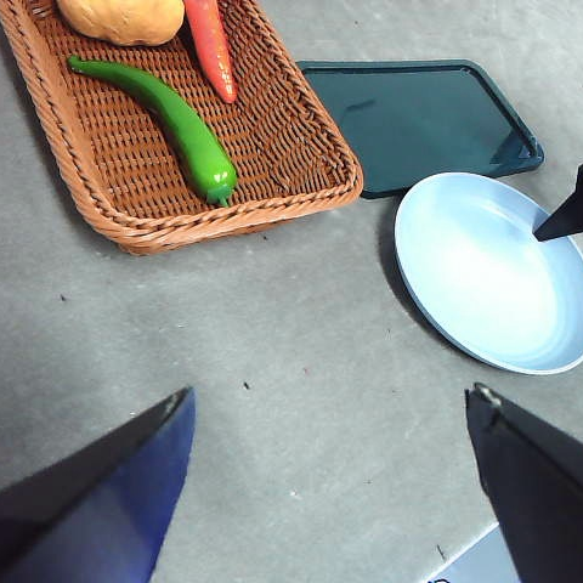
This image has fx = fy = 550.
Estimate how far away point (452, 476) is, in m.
0.370
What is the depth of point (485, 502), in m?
0.369
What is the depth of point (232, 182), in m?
0.385
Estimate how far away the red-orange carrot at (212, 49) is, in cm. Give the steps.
Physical span ≈ 2.5 cm
Edges: (197, 54), (227, 46)
Span in pixels = √((227 - 197)² + (54 - 46)²) = 31 px
Depth = focal length · physical span / span in pixels = 550 · 2.5 / 31 = 44.4 cm
